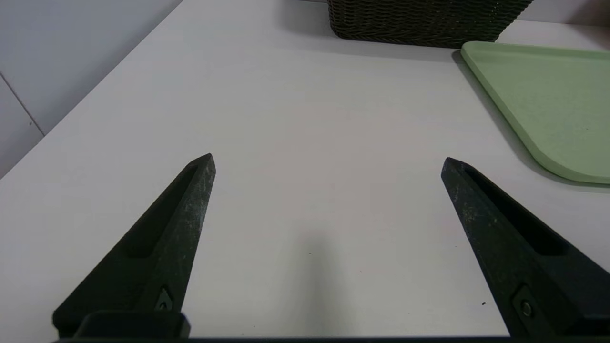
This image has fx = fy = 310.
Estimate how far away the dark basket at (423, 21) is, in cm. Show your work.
Actual size ≈ 23.9 cm
Edges: (330, 24), (509, 24)
Apparent size = 509 - 330 = 179 px
Depth = focal length × actual size / apparent size = 310 × 23.9 / 179 = 41.4 cm
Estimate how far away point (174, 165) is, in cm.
24.2
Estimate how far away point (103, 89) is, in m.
0.311
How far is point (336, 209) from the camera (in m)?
0.221
